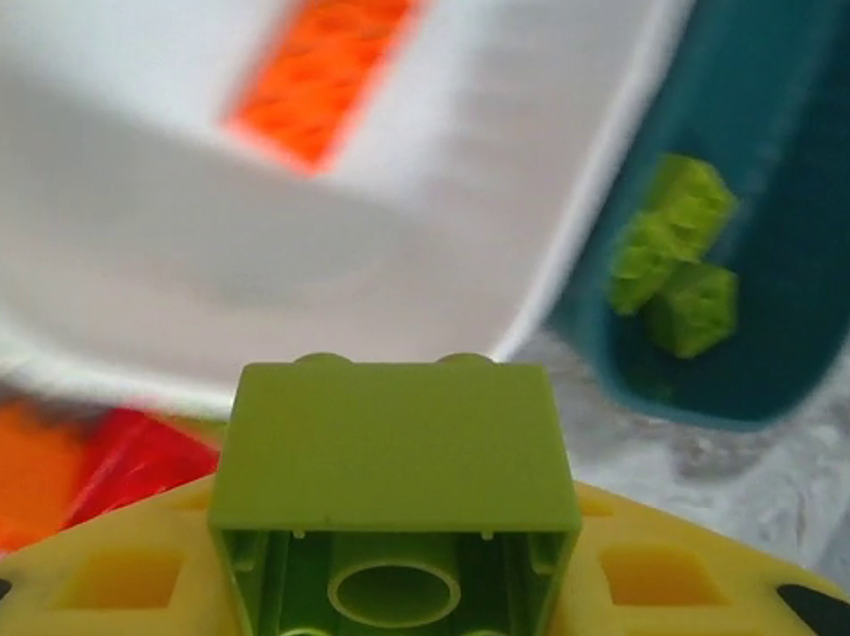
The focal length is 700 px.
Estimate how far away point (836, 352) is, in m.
0.289
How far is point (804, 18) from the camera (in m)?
0.310
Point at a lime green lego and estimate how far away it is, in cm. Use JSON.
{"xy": [397, 519], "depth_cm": 6.2}
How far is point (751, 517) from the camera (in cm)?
43.6
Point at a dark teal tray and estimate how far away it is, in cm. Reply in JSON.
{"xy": [804, 79], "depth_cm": 31.5}
